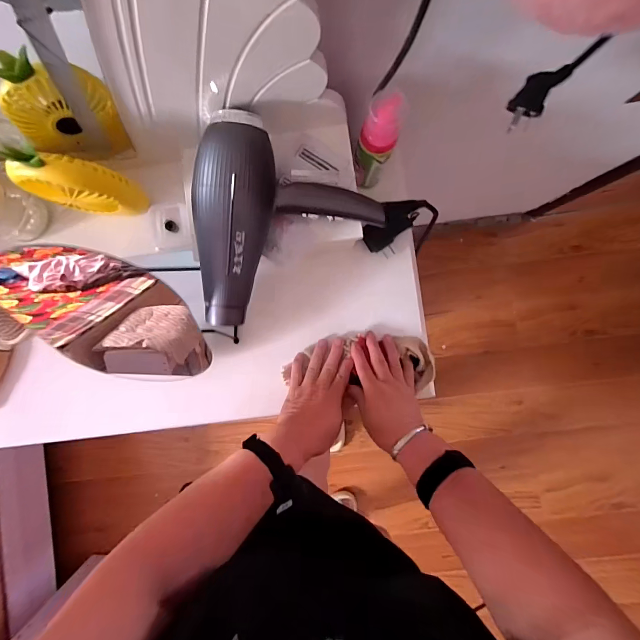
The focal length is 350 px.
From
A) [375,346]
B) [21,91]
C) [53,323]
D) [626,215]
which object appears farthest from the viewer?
[53,323]

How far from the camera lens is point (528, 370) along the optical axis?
3.640 feet

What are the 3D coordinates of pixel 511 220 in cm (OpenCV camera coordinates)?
(56.8, -29.9, 107.3)

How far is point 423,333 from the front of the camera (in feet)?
1.75

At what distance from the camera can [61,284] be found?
55.14 inches

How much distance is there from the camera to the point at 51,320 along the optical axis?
3.838 feet

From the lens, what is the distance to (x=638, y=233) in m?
0.97

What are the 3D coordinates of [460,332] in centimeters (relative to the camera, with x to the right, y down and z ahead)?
(44.8, 3.8, 116.4)

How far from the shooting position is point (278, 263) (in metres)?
0.41

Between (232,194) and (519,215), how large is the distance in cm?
102.6

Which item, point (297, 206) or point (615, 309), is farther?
point (615, 309)

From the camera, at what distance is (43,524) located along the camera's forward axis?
1077 mm

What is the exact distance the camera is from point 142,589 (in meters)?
0.29

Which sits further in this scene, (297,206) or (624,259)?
(624,259)

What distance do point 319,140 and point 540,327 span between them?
984mm

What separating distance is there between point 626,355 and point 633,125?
61.1 cm

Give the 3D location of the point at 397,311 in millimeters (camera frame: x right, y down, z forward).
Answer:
(114, -14, 534)

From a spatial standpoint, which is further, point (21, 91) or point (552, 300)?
point (552, 300)

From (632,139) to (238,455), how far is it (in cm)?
90.0

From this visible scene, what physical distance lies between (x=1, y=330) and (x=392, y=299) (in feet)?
1.91

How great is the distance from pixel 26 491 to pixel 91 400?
0.88m

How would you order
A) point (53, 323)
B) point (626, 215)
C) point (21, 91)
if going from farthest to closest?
point (53, 323) → point (626, 215) → point (21, 91)

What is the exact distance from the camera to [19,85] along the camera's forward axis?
0.957ft
